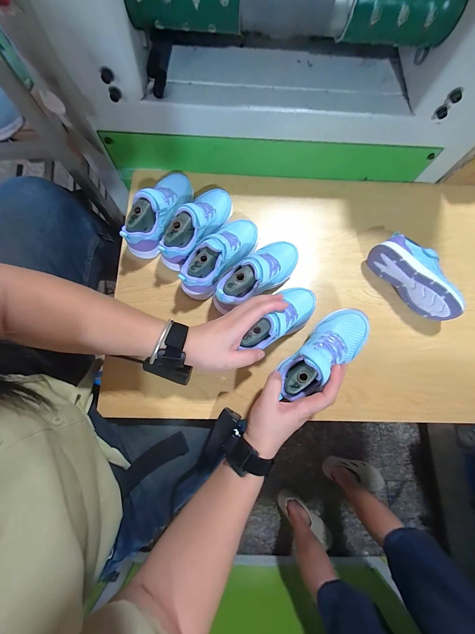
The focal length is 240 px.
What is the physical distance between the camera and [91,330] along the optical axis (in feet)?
0.950

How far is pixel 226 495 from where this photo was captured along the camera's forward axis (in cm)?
30.4

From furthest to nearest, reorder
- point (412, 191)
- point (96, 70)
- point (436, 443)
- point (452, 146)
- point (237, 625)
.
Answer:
point (436, 443) → point (237, 625) → point (412, 191) → point (452, 146) → point (96, 70)

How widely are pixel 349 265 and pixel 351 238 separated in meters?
0.058

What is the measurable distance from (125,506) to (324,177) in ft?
2.220

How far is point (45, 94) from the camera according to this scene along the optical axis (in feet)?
1.083

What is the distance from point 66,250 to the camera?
390mm

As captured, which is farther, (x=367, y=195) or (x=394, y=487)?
(x=394, y=487)

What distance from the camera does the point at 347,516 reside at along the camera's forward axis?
3.407 ft

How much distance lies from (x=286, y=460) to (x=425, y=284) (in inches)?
38.89

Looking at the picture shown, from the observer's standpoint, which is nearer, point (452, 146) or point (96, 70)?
point (96, 70)

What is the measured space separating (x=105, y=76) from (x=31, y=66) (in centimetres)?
9.0

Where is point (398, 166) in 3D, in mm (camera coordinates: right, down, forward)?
(316, -296, 471)

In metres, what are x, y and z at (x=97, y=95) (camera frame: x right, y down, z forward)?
(-0.206, -0.324, 0.351)

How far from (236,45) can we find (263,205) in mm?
250

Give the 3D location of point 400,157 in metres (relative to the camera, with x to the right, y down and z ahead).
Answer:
(0.307, -0.301, 0.452)

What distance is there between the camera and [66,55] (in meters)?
0.302

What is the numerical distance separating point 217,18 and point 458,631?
101.9 cm

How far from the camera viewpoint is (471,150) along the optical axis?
43.4 cm

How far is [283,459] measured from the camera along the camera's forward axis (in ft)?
3.574

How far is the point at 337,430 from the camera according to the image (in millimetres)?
1125

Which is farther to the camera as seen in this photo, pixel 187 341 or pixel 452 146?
pixel 452 146

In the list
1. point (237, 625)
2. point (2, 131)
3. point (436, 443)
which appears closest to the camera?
point (2, 131)
